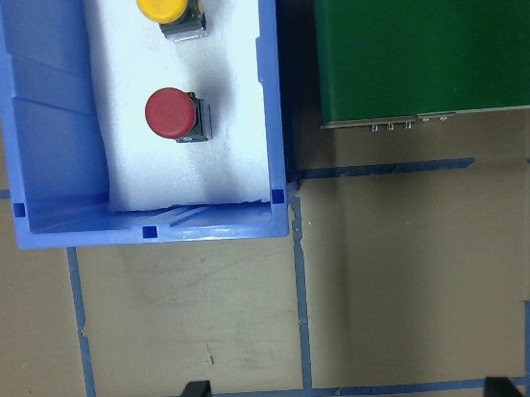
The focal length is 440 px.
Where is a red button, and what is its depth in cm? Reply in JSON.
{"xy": [169, 107], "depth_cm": 35.0}
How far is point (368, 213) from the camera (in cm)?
45.3
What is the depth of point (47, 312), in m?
0.474
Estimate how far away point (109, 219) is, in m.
0.384
